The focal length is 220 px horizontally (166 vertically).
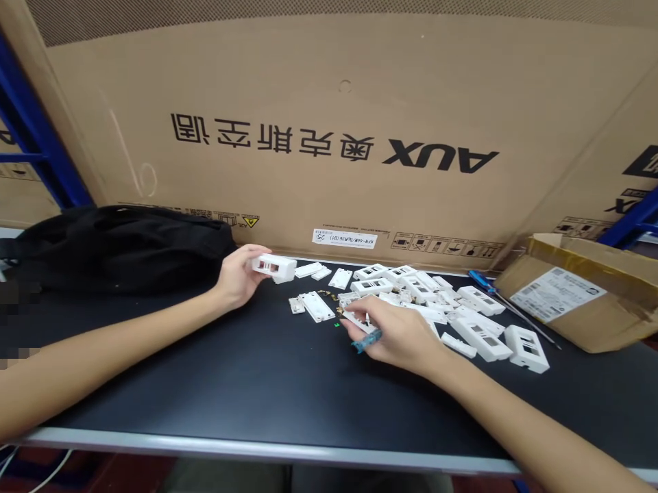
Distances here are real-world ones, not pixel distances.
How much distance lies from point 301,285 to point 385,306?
0.216 metres

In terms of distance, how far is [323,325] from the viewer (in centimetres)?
33.8

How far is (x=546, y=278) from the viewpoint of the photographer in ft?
1.334

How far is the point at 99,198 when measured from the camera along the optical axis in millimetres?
462

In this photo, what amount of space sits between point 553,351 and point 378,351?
1.104 ft

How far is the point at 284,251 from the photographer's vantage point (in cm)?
52.9

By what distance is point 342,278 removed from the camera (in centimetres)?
46.5

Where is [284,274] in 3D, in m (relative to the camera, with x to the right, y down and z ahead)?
(-0.066, 0.055, 0.319)

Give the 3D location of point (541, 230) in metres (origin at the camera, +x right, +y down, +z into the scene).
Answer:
(0.457, -0.046, 0.473)

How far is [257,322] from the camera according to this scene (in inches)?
12.85

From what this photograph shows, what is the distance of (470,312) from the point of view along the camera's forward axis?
1.334 ft

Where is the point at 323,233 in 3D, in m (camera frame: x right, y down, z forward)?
(-0.014, -0.039, 0.490)

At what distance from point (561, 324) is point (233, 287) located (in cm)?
56.1

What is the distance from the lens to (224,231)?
387 mm

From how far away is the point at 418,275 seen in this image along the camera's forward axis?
19.65 inches

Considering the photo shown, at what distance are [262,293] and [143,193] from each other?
375mm

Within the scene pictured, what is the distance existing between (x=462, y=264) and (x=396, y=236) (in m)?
0.209

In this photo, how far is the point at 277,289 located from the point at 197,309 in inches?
5.82

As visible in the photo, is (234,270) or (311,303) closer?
(234,270)

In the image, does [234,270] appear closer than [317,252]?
Yes
